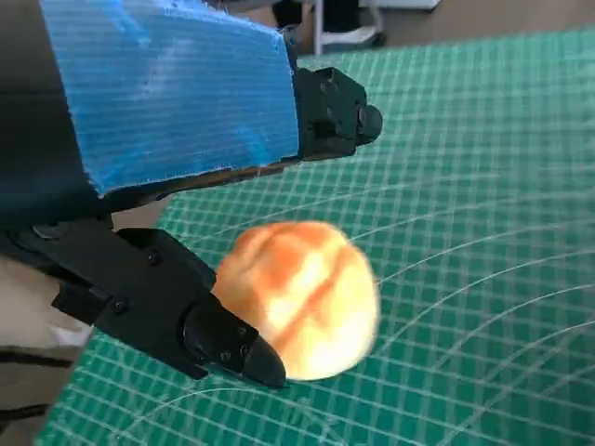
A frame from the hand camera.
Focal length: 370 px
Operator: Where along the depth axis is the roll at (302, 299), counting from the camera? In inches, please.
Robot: Looks like 6 in.
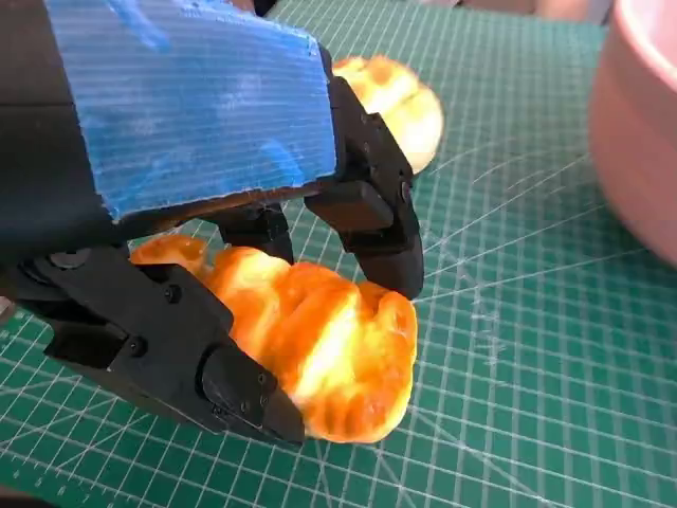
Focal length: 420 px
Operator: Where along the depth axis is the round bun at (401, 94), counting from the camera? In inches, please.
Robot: Looks like 9 in.
